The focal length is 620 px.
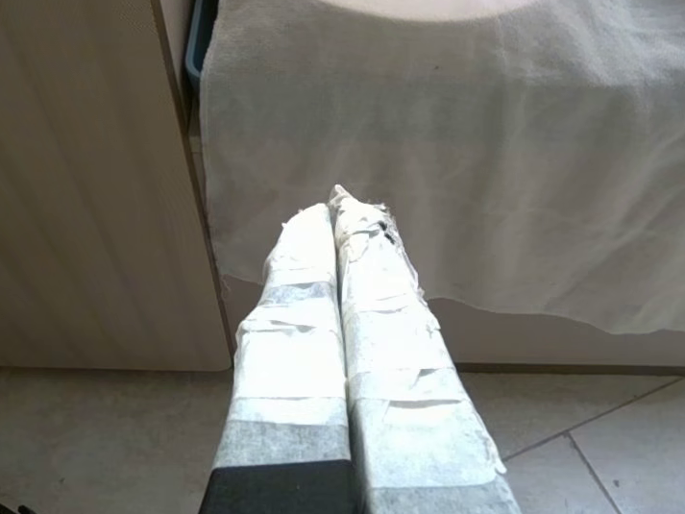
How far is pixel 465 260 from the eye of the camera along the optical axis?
49.2 cm

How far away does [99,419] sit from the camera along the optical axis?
0.688 metres

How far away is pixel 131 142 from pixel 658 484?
0.658 metres

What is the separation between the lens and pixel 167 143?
0.361m

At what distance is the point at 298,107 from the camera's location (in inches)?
14.14

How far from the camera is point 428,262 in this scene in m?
0.495

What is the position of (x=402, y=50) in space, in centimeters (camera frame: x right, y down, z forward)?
(3.1, -11.2, 33.8)

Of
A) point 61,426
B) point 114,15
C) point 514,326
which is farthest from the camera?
point 61,426

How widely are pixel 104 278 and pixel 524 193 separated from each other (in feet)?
1.090

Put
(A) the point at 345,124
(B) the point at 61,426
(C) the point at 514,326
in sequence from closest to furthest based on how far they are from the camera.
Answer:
(A) the point at 345,124 < (C) the point at 514,326 < (B) the point at 61,426

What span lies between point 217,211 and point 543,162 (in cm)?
21.9

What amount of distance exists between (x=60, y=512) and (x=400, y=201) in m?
0.508

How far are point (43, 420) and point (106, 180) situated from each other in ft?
1.406

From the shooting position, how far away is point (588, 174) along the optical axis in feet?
1.345

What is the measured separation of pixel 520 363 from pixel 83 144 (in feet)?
1.753

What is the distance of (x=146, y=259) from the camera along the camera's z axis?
47.0 cm

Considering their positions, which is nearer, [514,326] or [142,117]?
[142,117]

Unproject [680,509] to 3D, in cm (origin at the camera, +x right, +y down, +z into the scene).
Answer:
(35.7, 26.9, 68.3)

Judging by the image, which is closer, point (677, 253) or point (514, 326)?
point (677, 253)

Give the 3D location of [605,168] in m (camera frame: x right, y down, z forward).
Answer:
(0.166, -0.056, 0.406)

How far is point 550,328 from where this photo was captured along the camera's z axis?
62.2 cm

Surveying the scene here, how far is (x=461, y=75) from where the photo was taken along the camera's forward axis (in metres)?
0.347

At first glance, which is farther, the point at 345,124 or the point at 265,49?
the point at 345,124
